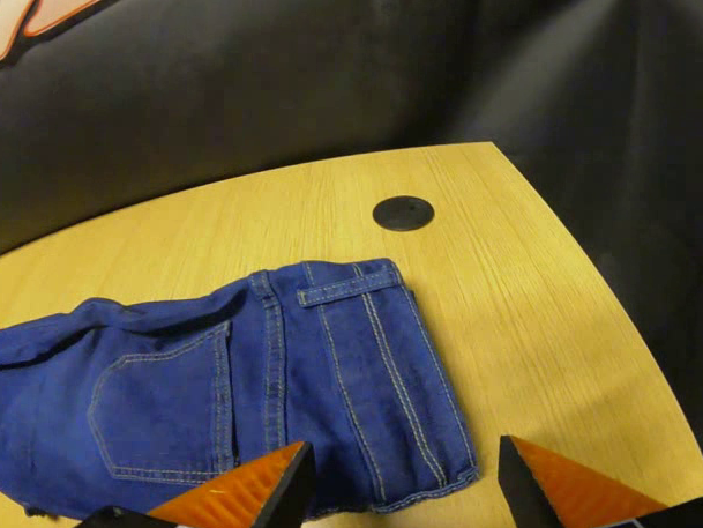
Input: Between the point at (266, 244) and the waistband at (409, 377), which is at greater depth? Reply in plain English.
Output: Ranking the point at (266, 244) and the waistband at (409, 377) by depth, the farther comes out as the point at (266, 244).
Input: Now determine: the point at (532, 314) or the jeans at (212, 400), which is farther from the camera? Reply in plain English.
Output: Out of the point at (532, 314) and the jeans at (212, 400), the one further from the camera is the point at (532, 314).
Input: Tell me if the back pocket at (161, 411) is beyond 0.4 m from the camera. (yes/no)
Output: No
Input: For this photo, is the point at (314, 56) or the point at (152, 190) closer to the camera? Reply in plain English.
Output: Of the point at (314, 56) and the point at (152, 190), the one in front from the camera's view is the point at (314, 56).
